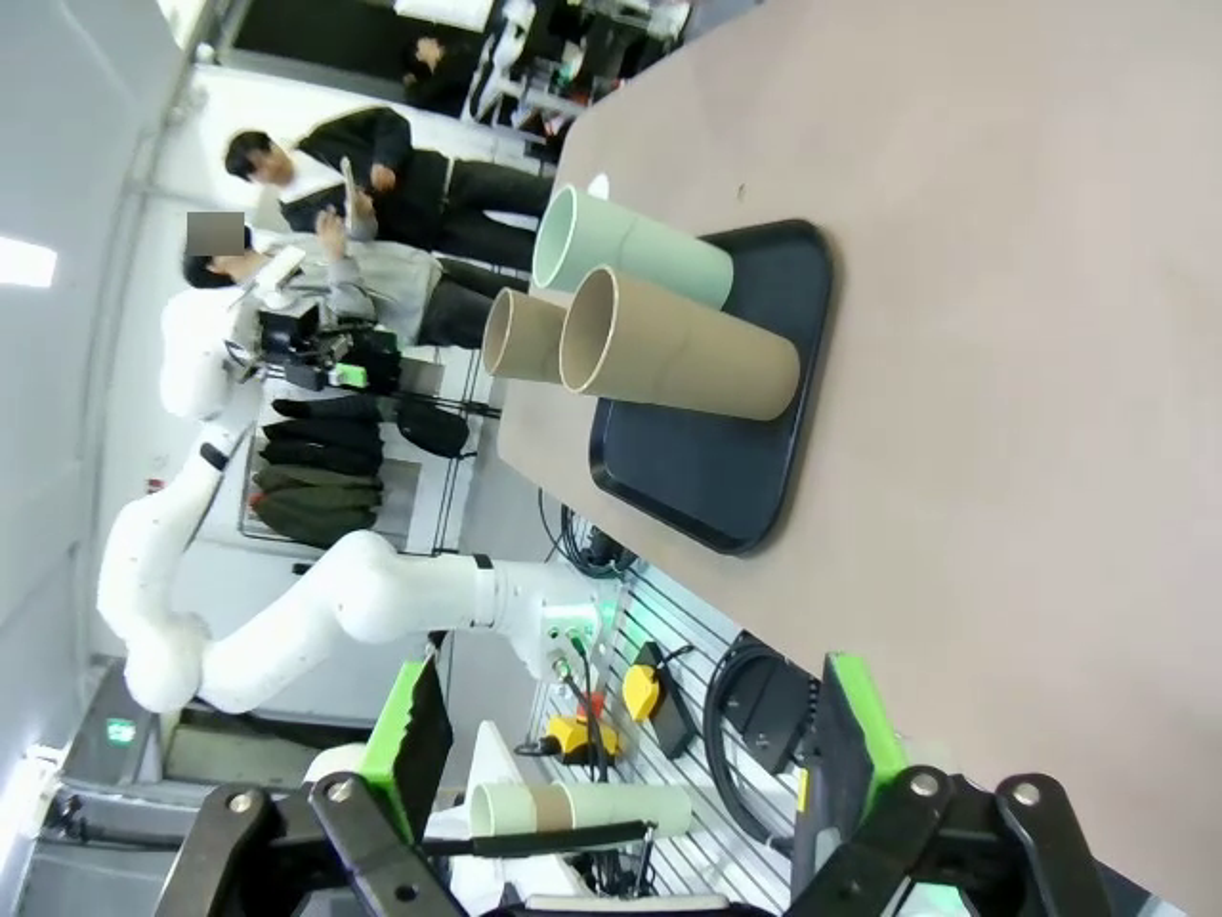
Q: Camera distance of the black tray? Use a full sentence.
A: The distance between the camera and the black tray comes out to 58.2 centimetres.
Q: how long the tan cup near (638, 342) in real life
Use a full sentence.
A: Taking its longest dimension, the tan cup near (638, 342) measures about 17.2 centimetres.
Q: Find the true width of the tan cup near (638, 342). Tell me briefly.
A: The tan cup near (638, 342) has a width of 7.0 centimetres.
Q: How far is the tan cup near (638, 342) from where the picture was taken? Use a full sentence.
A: From the look of it, the tan cup near (638, 342) is 42.0 centimetres from the camera.
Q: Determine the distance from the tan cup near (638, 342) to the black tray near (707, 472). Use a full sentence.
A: The tan cup near (638, 342) and the black tray near (707, 472) are 19.1 centimetres apart.
